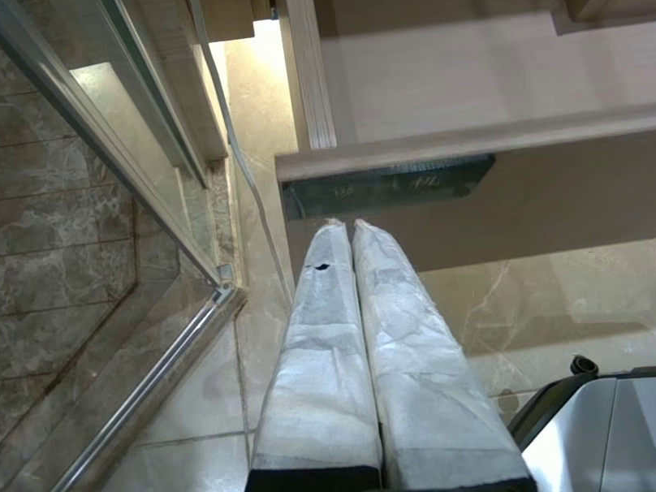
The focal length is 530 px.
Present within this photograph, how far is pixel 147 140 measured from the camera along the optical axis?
41.5 centimetres

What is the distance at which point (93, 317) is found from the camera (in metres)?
0.620

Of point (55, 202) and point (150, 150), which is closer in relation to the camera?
point (150, 150)

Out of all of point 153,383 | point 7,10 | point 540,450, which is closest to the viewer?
point 7,10

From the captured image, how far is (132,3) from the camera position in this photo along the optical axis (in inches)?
15.55

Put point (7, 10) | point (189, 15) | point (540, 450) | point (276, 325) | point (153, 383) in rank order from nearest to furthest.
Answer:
1. point (7, 10)
2. point (540, 450)
3. point (189, 15)
4. point (153, 383)
5. point (276, 325)

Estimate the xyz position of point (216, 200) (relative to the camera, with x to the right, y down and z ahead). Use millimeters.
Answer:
(-146, -56, 667)

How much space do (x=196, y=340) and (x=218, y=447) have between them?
12.8cm

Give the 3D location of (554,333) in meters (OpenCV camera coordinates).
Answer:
(0.282, 0.112, 0.676)

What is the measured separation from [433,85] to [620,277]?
0.409 m

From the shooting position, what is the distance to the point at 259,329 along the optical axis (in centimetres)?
65.4

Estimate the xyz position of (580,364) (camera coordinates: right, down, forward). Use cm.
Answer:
(23.5, 11.3, 50.3)

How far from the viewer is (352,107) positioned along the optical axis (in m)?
0.460

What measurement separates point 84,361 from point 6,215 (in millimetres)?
224

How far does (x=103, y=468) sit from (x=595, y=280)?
647 mm

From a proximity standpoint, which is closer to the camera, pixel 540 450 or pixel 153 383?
pixel 540 450

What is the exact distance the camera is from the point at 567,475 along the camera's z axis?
39.2 centimetres

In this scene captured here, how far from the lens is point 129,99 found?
373mm

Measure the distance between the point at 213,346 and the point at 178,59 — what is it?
1.102ft

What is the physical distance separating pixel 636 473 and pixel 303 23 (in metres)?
0.400

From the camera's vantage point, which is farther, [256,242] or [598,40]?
[256,242]

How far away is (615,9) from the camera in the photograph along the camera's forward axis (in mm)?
485

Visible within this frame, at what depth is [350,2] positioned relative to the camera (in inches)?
19.32
